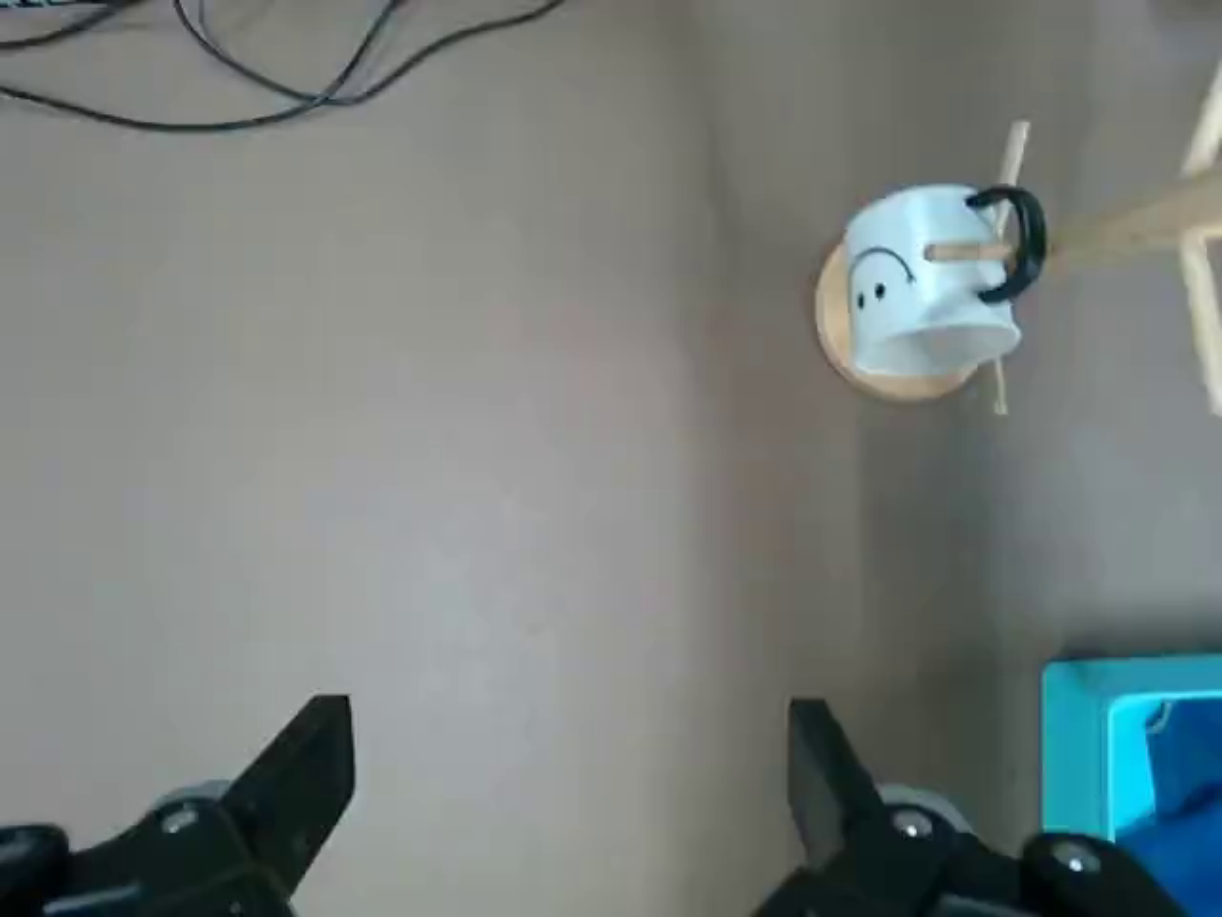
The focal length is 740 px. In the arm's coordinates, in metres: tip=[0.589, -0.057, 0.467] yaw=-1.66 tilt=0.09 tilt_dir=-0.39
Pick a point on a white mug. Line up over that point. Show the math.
White mug: at (927, 316)
Where the gripper would land: (599, 505)
Offset right in the picture ≈ 0.182 m
Offset up in the picture ≈ 0.124 m
Picture right, in the arm's axes = (cos(yaw), sin(yaw)) = (cos(-1.66), sin(-1.66)) = (-0.089, -0.996)
Picture up, in the arm's axes = (-sin(yaw), cos(yaw)) = (0.996, -0.089)
Move = offset right × picture right + offset up × picture up = 0.182 × (-0.089, -0.996) + 0.124 × (0.996, -0.089) = (0.107, -0.192) m
New position = tip + move = (0.589, -0.057) + (0.107, -0.192) = (0.696, -0.249) m
Length of the move = √(0.107² + (-0.192)²) = 0.220 m
Lined up before moving (within 0.02 m)? 0.220 ≥ 0.02, so no
